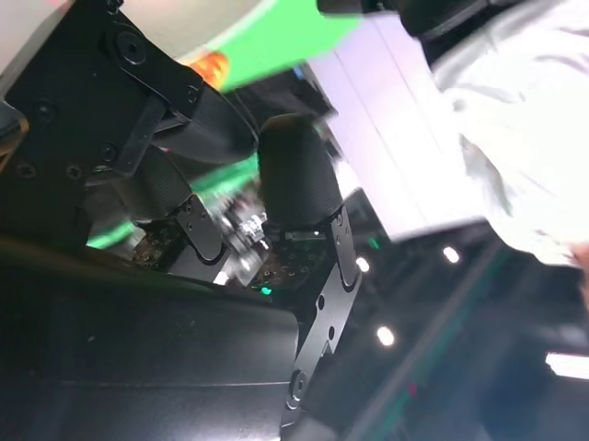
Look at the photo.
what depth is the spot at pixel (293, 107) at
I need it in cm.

142.6 centimetres

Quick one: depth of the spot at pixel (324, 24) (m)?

0.772 metres

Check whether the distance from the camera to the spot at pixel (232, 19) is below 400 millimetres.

yes

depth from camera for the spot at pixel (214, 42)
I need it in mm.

276 millimetres

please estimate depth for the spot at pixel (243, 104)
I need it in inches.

52.3 inches

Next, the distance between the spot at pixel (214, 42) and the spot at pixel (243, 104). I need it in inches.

43.3 inches

